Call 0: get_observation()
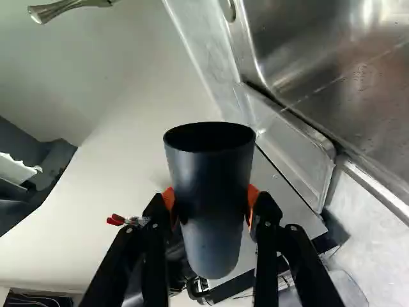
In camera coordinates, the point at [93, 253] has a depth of 89.2 cm.
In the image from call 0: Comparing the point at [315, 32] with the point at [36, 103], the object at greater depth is the point at [36, 103].
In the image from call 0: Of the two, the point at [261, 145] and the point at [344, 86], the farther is the point at [261, 145].
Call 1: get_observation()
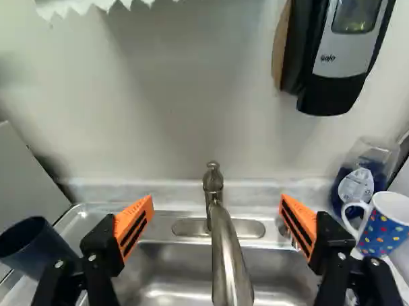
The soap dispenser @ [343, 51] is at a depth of 21.5 cm.
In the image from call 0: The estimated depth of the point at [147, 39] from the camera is 35.1 cm.
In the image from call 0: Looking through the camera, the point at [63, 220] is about 65.3 cm away.
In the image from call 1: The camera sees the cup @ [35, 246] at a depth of 27.9 cm.
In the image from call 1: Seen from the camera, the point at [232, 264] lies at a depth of 18.4 cm.
